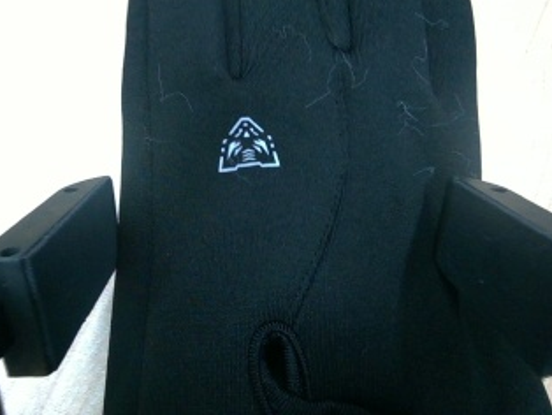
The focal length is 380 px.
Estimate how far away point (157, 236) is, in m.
0.094
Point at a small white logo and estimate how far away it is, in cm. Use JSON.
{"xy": [246, 150], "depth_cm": 9.8}
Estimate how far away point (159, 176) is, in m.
0.097
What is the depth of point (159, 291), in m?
0.090
